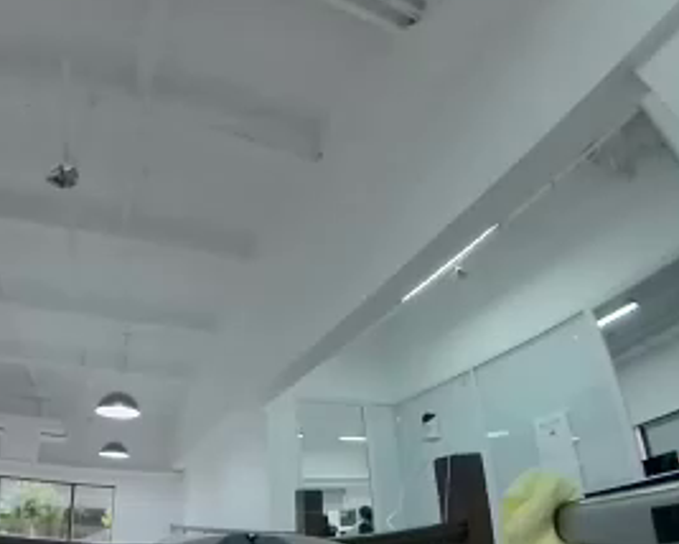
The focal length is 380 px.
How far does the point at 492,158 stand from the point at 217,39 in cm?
193.0

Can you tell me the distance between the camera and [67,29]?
2021mm

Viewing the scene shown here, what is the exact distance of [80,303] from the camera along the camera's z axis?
4231 millimetres

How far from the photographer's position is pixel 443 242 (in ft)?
6.348

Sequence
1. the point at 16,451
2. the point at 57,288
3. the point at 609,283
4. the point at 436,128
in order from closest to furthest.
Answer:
1. the point at 436,128
2. the point at 609,283
3. the point at 57,288
4. the point at 16,451

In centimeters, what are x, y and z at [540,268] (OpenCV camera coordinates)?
(197.8, -8.3, 374.1)

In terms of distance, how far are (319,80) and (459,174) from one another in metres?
1.534

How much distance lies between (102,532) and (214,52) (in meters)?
7.610

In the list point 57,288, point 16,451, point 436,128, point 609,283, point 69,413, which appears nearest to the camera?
point 436,128

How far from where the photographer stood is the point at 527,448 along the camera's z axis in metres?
3.265

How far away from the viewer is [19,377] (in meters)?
4.834

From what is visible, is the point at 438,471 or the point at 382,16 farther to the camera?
the point at 382,16

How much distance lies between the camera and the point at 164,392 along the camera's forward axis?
6279 millimetres

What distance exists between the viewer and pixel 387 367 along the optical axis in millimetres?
5192

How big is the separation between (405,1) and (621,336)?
389.0cm

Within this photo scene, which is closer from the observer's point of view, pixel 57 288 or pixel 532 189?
pixel 532 189

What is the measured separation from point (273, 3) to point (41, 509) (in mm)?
8205

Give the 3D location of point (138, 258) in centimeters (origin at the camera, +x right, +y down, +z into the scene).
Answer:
(-219.3, -21.4, 392.0)

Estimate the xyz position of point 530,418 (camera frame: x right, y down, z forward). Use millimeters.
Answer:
(1835, 1298, 3365)

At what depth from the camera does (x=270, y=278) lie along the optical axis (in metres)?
3.740

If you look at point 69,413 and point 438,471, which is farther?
point 69,413

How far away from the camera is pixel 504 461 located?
340.5 centimetres

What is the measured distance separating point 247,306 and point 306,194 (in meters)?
1.562
